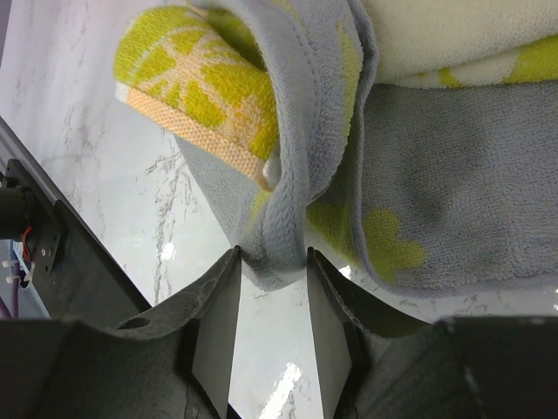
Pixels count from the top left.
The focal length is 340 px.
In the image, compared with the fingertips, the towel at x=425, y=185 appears higher.
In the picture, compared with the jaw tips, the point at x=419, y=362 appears lower.
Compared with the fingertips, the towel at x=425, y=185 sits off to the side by 7 cm right.
